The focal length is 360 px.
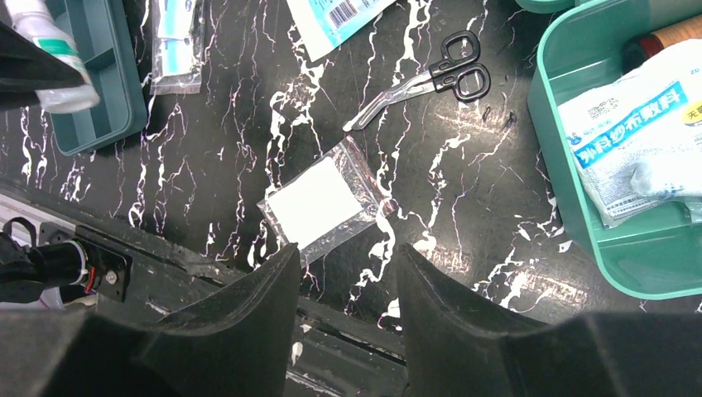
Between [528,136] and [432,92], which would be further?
[432,92]

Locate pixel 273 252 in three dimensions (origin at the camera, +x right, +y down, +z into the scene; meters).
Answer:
(-0.090, 0.058, 0.412)

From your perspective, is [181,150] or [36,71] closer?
[36,71]

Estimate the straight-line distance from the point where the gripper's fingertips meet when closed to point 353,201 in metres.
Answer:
0.22

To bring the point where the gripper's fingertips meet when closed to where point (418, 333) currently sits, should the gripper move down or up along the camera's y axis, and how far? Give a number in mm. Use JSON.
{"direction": "down", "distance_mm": 18}

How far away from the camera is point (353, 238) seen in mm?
375

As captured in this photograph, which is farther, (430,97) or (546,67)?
(430,97)

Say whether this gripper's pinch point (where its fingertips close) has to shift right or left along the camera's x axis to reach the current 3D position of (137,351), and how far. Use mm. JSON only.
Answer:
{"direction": "left", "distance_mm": 24}

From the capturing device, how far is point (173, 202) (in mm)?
465

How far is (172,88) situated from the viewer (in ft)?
1.47

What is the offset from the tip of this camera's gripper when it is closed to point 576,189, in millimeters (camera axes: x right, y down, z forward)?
(123, -26, 43)

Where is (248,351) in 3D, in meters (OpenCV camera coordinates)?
(-0.022, 0.032, 0.076)

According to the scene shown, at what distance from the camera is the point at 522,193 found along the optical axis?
31.3 centimetres

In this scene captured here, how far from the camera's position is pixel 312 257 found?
1.282 ft

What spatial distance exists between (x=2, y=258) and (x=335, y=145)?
423 mm

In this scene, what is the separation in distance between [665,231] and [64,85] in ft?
1.69

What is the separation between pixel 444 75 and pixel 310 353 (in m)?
0.33

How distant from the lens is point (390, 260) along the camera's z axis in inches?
14.25

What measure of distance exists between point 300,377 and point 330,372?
40mm

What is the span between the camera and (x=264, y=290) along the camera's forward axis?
92mm

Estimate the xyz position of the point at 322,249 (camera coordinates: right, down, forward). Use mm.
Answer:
(-31, 51, 387)

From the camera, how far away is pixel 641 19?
0.721ft

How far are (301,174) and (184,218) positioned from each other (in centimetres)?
18.2

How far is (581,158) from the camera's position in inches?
10.24

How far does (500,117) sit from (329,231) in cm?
19.9

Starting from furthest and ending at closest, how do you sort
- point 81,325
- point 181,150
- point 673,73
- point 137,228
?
point 137,228
point 181,150
point 673,73
point 81,325

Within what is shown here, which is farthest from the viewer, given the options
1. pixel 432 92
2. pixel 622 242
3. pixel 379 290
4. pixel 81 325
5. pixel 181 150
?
pixel 181 150
